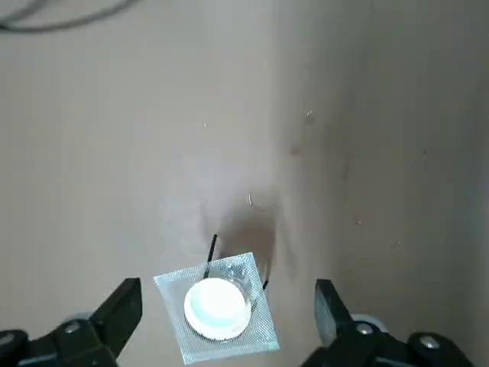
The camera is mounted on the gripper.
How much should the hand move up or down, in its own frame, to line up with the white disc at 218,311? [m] 0.122 metres down
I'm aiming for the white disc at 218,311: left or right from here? Left
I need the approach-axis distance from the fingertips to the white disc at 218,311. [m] 0.183 metres
